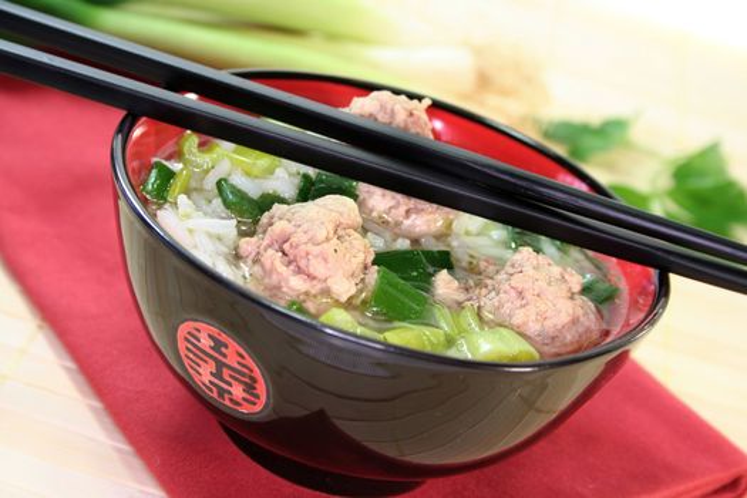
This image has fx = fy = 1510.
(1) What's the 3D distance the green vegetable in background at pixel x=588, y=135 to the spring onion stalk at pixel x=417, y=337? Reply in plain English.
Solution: My estimate is 24.3 centimetres.
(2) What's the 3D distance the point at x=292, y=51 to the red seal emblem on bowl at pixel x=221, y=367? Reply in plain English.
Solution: My estimate is 23.0 centimetres.
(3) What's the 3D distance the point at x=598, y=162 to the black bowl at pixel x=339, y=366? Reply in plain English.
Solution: My estimate is 26.6 centimetres.
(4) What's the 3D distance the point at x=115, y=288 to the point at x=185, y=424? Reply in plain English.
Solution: My estimate is 5.7 centimetres.
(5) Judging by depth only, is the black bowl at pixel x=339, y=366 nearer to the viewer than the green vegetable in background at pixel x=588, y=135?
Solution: yes
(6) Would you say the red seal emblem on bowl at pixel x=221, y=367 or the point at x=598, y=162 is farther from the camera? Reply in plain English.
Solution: The point at x=598, y=162 is deeper.
